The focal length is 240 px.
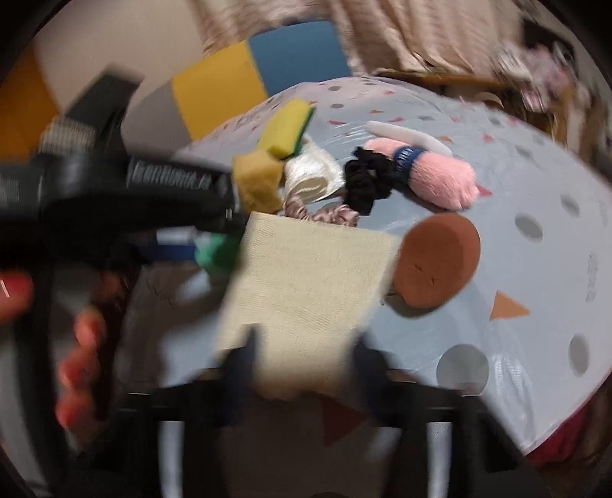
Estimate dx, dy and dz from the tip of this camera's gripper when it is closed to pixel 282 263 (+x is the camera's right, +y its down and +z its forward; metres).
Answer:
(-0.014, -0.039, 0.006)

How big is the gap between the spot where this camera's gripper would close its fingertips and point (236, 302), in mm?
46

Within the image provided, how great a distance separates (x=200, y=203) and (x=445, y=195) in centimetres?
17.3

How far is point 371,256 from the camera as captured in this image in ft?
0.392

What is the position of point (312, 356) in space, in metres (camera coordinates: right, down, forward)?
(0.004, 0.045, 0.114)

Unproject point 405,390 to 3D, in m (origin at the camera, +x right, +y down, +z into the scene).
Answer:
(0.036, 0.043, 0.069)

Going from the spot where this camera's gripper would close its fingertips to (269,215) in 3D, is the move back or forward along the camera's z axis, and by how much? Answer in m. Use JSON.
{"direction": "forward", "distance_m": 0.022}

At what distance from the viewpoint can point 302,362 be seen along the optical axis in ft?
0.375

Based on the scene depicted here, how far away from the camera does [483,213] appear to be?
0.157 metres

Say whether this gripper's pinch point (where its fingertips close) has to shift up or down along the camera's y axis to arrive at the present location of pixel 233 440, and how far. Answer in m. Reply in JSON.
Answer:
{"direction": "down", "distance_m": 0.064}

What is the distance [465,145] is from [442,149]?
4.01 inches

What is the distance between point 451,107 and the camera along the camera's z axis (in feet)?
1.064

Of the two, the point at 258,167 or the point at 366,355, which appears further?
the point at 258,167

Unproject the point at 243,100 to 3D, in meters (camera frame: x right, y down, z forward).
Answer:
(-0.252, -0.694, 0.776)

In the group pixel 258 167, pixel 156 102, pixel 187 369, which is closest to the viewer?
pixel 187 369

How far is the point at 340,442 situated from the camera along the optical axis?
3.67 inches

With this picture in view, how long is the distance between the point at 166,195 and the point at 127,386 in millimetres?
181

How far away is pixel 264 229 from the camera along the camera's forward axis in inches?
5.84

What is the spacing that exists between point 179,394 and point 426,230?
0.137 m

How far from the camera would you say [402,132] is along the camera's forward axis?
20.6 cm

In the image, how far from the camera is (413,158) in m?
0.178

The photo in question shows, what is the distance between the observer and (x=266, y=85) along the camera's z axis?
74.3 centimetres

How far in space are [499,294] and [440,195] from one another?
0.300 ft

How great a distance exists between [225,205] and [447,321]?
0.437ft

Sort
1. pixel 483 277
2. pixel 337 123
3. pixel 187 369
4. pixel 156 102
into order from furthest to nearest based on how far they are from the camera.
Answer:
pixel 156 102 → pixel 337 123 → pixel 187 369 → pixel 483 277

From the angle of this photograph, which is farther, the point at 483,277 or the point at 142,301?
the point at 142,301
